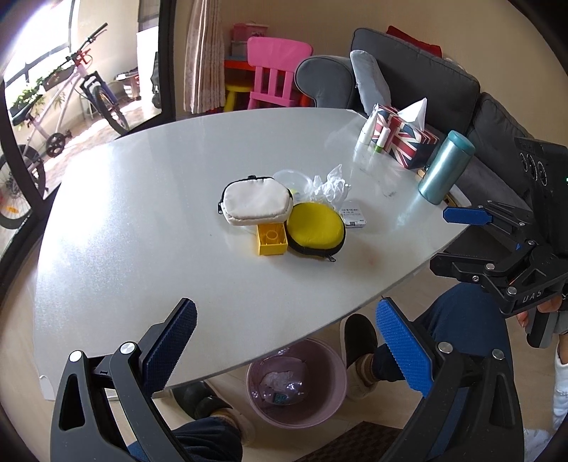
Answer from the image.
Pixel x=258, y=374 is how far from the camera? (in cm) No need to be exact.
Roughly 52cm from the viewpoint.
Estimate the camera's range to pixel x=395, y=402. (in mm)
About 512mm.
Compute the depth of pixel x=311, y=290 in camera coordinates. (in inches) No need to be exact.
It's 9in away.
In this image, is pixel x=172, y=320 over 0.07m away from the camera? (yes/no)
Yes
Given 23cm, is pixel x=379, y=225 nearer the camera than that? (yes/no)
No
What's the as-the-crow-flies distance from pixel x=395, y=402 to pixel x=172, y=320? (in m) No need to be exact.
roughly 0.78m
